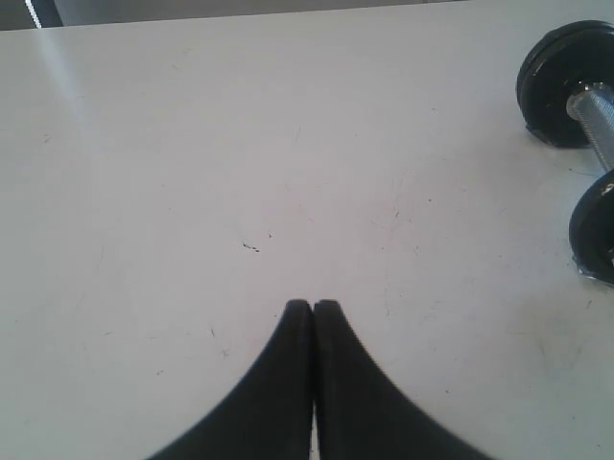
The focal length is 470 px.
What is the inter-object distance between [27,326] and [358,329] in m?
0.189

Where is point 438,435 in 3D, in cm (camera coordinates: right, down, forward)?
(1.8, 3.1, 6.6)

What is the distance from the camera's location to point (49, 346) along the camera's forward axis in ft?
0.860

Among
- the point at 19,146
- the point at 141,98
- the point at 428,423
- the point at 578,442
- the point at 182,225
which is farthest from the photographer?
the point at 141,98

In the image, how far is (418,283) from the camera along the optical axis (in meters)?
0.285

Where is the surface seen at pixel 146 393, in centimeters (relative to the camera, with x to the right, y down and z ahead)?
(-8.0, 9.3, 23.9)

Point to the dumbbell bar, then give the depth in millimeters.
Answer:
(597, 109), 337 millimeters

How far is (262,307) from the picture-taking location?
0.905ft

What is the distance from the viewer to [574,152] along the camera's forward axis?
38.3 centimetres

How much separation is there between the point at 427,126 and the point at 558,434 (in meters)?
0.270

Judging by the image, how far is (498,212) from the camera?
0.330 m

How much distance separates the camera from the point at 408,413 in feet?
0.233

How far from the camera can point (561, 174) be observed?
0.361 meters

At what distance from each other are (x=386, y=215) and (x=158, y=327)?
0.545 ft

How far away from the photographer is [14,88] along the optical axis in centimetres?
51.2

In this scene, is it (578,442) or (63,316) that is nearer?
(578,442)

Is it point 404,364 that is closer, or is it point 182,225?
point 404,364

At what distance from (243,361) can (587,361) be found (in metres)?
0.176
